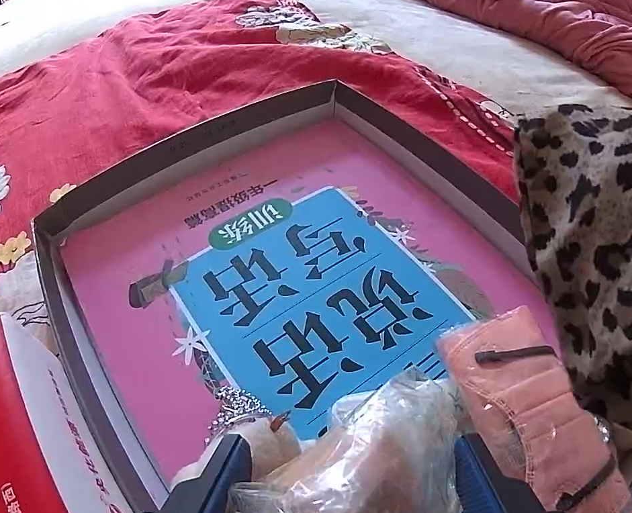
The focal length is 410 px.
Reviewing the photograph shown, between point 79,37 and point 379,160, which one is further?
point 79,37

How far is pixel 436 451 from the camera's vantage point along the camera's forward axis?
0.097m

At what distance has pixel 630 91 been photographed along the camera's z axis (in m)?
0.413

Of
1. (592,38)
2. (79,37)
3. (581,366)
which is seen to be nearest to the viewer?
(581,366)

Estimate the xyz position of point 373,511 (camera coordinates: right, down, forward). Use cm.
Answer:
(1.2, 5.8, 8.0)

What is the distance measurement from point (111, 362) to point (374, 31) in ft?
1.486

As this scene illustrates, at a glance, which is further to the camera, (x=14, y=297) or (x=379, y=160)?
(x=379, y=160)

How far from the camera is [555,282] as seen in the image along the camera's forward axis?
7.8 cm

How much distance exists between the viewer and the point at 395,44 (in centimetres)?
42.3

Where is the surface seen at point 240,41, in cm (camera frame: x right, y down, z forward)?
(-8.3, -23.1, 39.3)

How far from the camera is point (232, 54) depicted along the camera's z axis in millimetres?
343

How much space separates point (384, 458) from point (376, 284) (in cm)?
12.4

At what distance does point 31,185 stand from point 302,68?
0.794ft

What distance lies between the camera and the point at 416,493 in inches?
3.41

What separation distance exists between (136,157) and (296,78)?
16.3 centimetres

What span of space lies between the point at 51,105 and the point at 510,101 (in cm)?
45.9

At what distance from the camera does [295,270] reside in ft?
0.693

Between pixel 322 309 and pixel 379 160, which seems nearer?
pixel 322 309

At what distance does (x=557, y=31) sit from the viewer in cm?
44.3

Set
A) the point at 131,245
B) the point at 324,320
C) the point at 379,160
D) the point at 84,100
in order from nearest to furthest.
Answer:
the point at 324,320 → the point at 131,245 → the point at 379,160 → the point at 84,100

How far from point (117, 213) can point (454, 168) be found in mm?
202

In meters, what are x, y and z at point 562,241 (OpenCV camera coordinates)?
(0.052, -0.005, 0.077)

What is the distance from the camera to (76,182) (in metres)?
0.268
